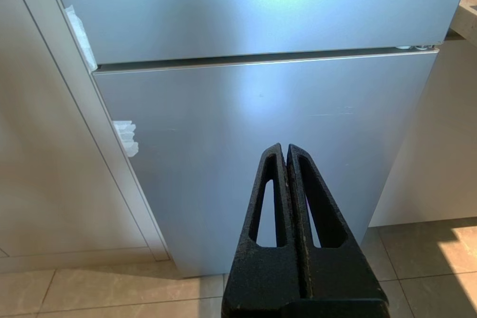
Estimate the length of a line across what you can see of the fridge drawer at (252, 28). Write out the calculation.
Physical size ≈ 59.2 cm
Edges: (84, 28), (447, 28)
Size in pixels = 447 - 84 = 363 px
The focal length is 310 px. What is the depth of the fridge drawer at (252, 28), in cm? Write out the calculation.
Distance from the camera = focal length · physical size / size in pixels = 310 · 59.2 / 363 = 50.6 cm
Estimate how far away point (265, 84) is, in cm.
56.4
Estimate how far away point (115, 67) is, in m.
0.528
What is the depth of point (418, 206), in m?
1.019
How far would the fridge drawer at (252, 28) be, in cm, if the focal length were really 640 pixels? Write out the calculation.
Distance from the camera = focal length · physical size / size in pixels = 640 · 59.2 / 363 = 104.4 cm
